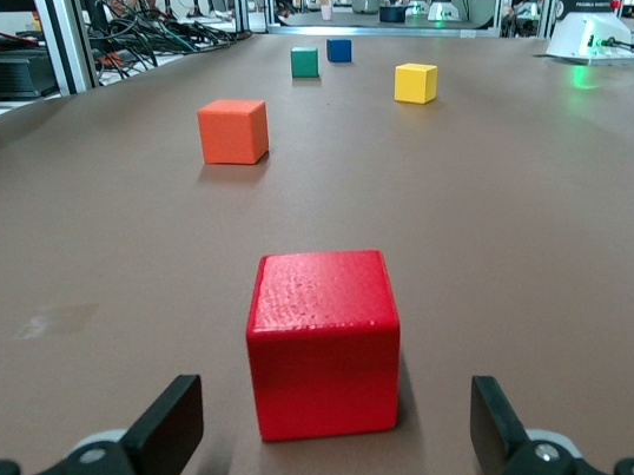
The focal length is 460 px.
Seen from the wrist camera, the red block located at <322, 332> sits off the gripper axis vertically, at 2.5 centimetres up.
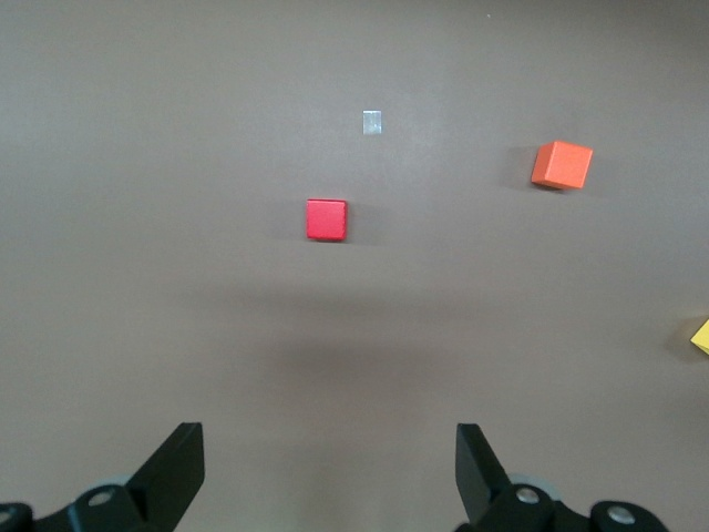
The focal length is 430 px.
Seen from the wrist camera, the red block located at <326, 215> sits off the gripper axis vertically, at 9.8 centimetres up.
